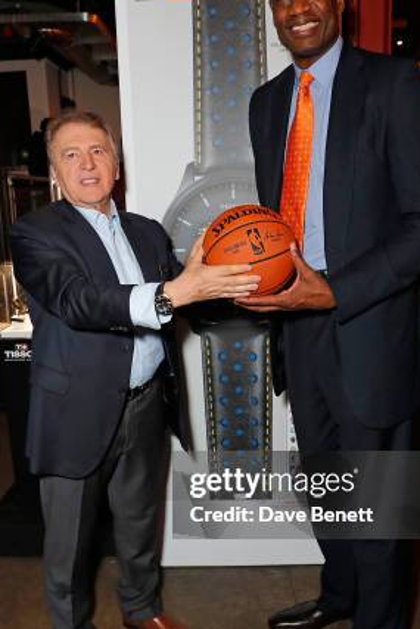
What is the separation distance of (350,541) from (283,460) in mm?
614

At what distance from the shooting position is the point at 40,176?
7.90 metres

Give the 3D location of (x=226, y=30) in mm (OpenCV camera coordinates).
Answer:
(59, -995, 2353)

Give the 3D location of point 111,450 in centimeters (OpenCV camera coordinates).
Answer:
(-30, 42, 201)

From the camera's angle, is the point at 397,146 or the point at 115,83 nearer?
the point at 397,146

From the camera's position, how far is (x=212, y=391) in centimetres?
256

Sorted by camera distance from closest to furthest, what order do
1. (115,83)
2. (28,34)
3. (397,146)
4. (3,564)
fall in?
(397,146), (3,564), (28,34), (115,83)

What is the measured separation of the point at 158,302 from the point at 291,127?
25.2 inches

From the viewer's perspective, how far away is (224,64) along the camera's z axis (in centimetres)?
237

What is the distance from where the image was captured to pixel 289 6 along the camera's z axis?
1.70 metres

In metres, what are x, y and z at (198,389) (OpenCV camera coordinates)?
(-0.05, 0.30, 2.58)

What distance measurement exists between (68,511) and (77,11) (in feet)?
22.5

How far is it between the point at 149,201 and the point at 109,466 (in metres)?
0.98

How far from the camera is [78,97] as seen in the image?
11.6 m

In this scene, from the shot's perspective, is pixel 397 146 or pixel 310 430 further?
pixel 310 430

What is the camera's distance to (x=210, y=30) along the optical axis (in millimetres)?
2354

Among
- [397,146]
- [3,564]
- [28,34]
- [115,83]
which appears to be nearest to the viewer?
[397,146]

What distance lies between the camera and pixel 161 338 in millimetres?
2059

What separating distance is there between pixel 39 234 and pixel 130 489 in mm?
866

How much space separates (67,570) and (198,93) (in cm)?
166

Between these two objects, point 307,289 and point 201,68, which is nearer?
point 307,289

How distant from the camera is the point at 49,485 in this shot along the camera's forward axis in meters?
1.99

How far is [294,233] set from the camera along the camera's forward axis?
1783 millimetres
